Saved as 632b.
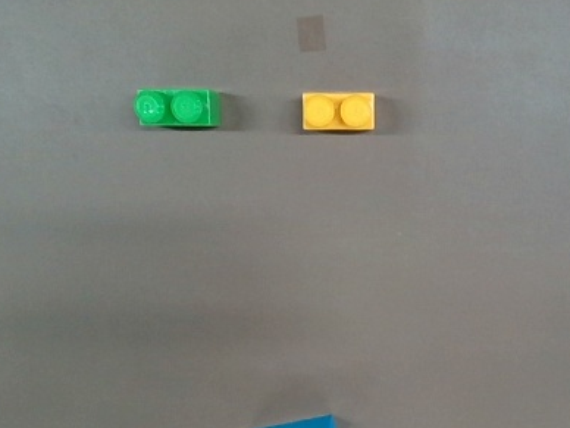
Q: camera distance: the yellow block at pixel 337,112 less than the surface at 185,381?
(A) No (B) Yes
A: B
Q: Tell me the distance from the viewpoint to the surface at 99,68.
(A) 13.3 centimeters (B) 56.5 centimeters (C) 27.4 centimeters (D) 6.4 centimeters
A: B
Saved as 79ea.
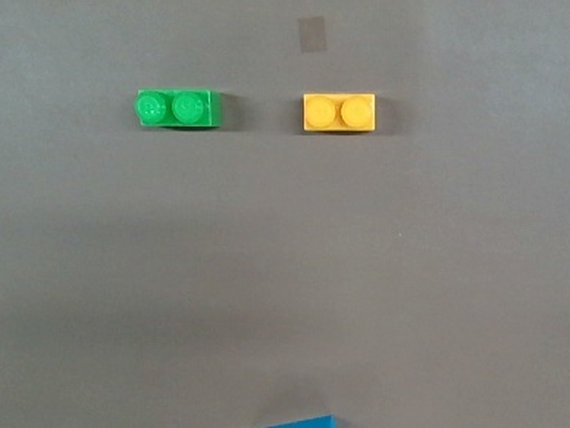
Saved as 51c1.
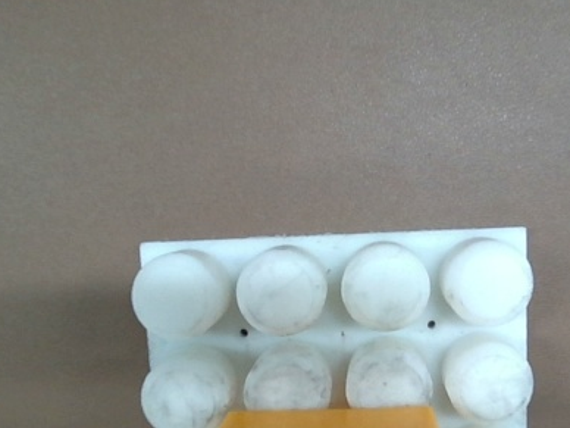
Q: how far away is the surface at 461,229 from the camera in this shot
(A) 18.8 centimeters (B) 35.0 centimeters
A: A
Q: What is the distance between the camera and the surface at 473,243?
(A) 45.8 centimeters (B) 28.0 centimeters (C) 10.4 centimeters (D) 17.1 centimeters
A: D
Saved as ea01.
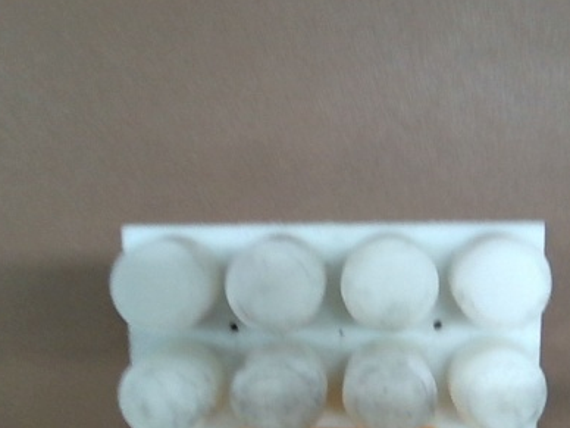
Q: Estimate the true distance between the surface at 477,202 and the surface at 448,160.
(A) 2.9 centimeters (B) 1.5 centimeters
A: B
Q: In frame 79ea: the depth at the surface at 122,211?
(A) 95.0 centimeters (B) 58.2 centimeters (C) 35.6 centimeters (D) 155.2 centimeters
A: B
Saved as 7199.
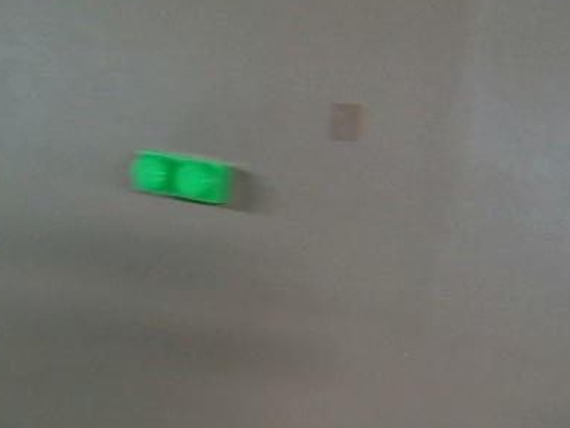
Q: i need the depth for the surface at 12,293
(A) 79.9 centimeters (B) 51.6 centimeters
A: B
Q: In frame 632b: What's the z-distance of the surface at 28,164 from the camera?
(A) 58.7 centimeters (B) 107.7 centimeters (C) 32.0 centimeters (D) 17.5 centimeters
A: A
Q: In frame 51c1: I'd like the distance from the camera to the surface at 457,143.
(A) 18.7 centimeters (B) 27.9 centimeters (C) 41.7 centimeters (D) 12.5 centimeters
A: A
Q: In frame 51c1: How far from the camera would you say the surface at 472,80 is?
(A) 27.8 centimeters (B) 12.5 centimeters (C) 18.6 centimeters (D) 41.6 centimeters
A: C
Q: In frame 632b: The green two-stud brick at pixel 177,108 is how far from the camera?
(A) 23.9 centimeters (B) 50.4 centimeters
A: B
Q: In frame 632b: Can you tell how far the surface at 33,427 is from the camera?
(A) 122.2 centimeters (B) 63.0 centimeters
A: B
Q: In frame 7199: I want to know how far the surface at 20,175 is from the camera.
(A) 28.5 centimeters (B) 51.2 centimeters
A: B
